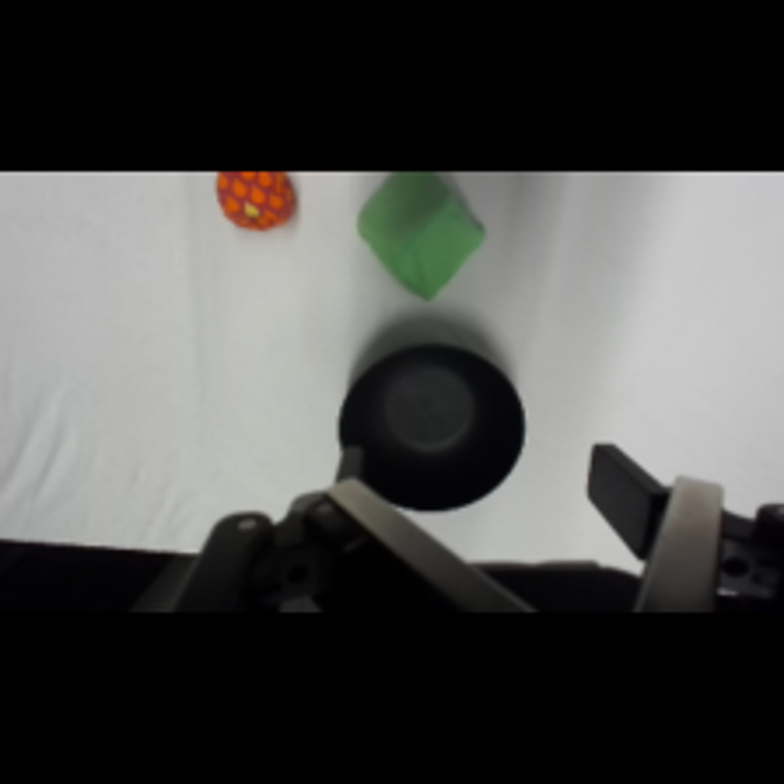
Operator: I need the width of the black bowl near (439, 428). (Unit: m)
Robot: approximately 0.178 m
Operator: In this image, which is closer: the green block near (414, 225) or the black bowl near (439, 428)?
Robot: the green block
